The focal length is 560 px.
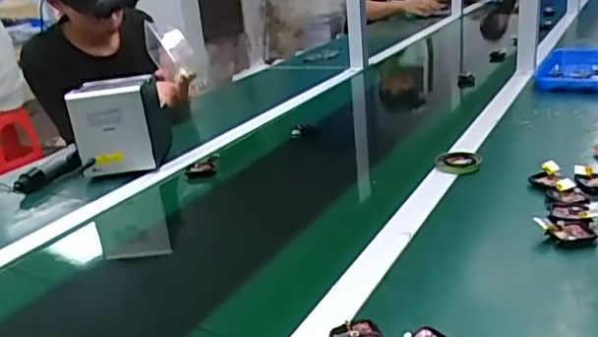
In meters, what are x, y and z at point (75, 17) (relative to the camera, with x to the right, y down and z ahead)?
(-0.526, -0.355, 1.326)

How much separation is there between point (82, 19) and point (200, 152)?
1.568ft

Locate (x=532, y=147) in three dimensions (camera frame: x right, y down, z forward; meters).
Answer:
(0.400, -0.036, 0.966)

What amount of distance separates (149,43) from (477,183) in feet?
2.809

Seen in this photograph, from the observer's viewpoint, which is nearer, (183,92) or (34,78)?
(183,92)

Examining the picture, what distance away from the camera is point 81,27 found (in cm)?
136.0

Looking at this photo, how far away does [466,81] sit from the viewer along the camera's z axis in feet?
4.535

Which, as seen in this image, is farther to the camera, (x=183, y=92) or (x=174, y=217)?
(x=183, y=92)

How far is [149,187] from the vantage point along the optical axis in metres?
0.955

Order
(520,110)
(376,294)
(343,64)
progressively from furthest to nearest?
(343,64), (520,110), (376,294)

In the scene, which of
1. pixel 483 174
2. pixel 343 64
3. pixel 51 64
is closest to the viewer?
pixel 483 174

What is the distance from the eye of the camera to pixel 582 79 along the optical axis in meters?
1.192

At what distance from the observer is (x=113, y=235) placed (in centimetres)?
98.0

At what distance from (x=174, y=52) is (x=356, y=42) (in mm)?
527

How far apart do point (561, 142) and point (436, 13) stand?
1666 mm

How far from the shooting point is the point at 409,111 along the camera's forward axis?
2799 millimetres

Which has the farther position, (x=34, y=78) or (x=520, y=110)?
(x=34, y=78)

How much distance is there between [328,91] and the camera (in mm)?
1455

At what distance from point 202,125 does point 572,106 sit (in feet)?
6.941

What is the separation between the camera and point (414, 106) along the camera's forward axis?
2819 millimetres

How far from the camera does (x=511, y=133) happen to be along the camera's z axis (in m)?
0.990

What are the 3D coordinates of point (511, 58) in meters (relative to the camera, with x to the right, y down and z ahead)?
(0.646, -0.333, 1.711)
